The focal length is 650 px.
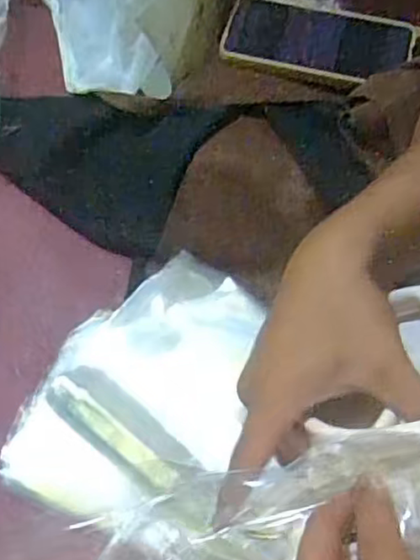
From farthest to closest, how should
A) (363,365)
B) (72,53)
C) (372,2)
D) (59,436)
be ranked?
(372,2), (72,53), (59,436), (363,365)

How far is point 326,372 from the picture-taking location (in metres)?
0.33

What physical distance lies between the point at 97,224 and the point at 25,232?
0.07 meters

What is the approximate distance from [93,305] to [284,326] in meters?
0.30

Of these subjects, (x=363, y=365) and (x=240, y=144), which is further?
(x=240, y=144)

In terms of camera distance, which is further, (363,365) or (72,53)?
(72,53)

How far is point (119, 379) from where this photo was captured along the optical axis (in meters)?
0.54

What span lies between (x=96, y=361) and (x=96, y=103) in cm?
26.4

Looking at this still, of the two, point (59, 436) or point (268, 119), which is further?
point (268, 119)

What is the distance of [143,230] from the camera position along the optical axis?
624mm

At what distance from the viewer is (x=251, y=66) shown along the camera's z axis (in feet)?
2.03

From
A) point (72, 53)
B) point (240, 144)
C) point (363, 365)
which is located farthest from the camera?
point (72, 53)

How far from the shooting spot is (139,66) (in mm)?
669

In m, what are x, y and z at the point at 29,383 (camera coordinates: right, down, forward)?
(-0.160, 0.093, 0.574)

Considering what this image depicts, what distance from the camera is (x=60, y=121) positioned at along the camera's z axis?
25.71 inches

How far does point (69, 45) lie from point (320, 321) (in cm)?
49.9

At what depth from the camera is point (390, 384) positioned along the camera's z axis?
12.61 inches

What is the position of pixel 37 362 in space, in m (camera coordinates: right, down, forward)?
(-0.154, 0.075, 0.581)

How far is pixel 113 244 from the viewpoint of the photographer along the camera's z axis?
62.6 centimetres

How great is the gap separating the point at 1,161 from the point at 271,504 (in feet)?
1.46

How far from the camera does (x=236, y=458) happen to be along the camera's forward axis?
33.5cm

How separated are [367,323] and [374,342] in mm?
11

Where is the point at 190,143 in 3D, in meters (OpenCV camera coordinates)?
(-0.018, -0.122, 0.615)
